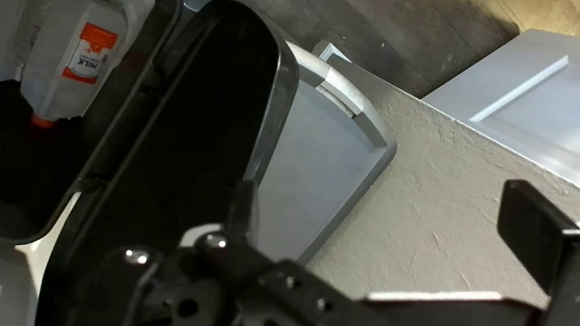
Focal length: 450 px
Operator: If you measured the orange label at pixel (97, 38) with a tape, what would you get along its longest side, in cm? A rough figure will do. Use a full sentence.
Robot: At its longest, the orange label at pixel (97, 38) measures roughly 10 centimetres.
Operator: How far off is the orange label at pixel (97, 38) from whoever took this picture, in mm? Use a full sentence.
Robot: The orange label at pixel (97, 38) appears at a camera distance of 761 millimetres.
